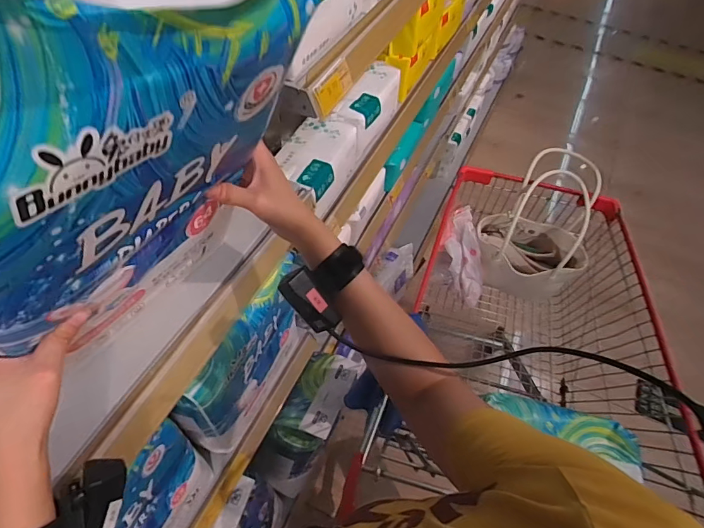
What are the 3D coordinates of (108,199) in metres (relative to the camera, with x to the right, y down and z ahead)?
(-0.133, -0.035, 0.237)

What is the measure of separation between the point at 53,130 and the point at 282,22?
0.458 feet

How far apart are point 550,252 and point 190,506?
3.247 feet

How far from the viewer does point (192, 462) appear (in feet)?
2.321

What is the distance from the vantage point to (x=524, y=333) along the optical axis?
1.188 meters

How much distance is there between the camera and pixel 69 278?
0.880 feet

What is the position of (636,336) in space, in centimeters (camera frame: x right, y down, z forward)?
(55.5, 14.1, 84.3)

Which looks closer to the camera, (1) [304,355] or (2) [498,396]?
(2) [498,396]

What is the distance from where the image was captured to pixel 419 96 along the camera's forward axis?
1.053 meters

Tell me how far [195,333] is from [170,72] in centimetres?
34.8

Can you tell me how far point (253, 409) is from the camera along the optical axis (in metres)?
0.845

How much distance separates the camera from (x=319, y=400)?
1.006 metres

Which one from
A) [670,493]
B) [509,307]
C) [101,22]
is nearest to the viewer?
[101,22]

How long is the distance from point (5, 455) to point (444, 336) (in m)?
1.088

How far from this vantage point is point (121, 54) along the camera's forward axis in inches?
7.48

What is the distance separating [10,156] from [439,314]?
114.7 cm

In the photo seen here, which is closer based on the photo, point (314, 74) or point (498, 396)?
point (314, 74)

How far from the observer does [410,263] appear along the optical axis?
61.76 inches

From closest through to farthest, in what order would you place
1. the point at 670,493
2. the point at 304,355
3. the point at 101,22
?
the point at 101,22, the point at 670,493, the point at 304,355

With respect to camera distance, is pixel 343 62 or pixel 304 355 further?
pixel 304 355

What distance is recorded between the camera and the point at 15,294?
0.236 m

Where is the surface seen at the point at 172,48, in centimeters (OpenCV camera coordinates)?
(-8.4, -10.1, 20.3)

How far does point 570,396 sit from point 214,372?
2.899 ft
